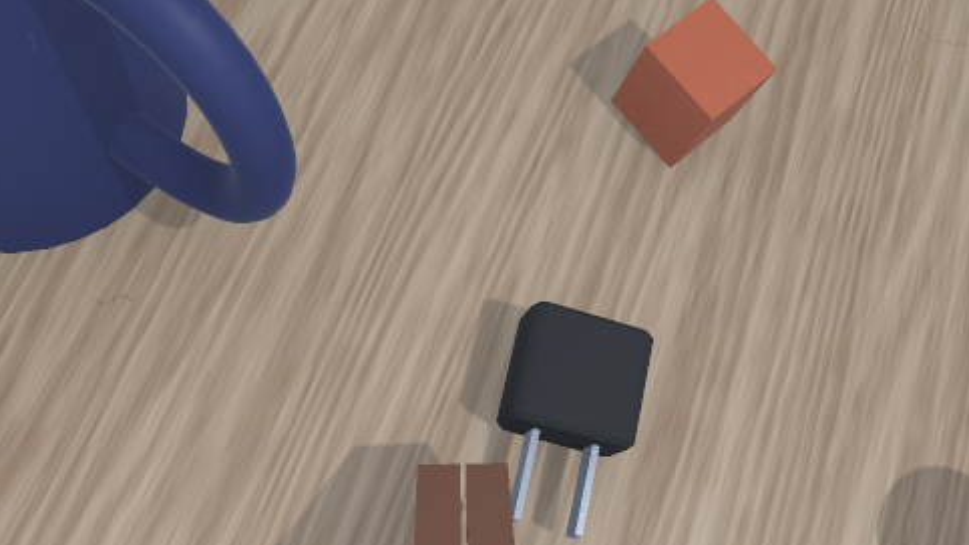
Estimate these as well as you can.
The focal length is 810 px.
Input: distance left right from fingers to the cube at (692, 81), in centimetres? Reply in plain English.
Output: With respect to the gripper tips, the lateral displacement of the cube at (692, 81) is 5.1 centimetres right.
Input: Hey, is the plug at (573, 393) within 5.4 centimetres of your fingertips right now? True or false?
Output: True.
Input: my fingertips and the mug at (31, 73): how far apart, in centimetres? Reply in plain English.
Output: The gap between the jaw tips and the mug at (31, 73) is about 9.7 centimetres.
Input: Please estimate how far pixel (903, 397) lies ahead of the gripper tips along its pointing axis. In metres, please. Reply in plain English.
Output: In the gripper's forward direction, the gap from the tips to pixel (903, 397) measures 0.039 metres.
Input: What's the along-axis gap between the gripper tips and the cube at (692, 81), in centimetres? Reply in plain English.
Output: The gripper's remaining advance to be level with the cube at (692, 81) is 6.9 centimetres.
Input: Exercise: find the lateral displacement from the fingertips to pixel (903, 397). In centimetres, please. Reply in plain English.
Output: With respect to the gripper tips, the lateral displacement of pixel (903, 397) is 10.5 centimetres right.
